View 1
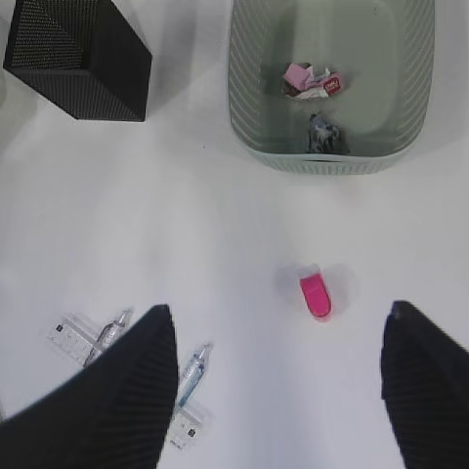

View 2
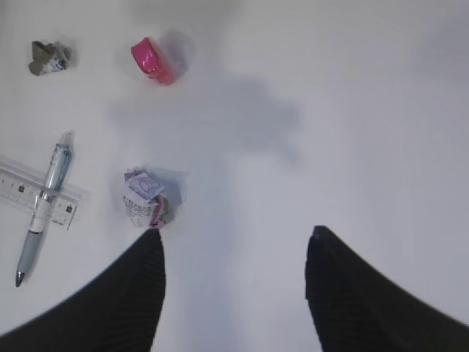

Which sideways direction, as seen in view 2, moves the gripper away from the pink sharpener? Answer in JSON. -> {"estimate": "right"}
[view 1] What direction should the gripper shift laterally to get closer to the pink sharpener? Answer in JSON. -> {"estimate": "right"}
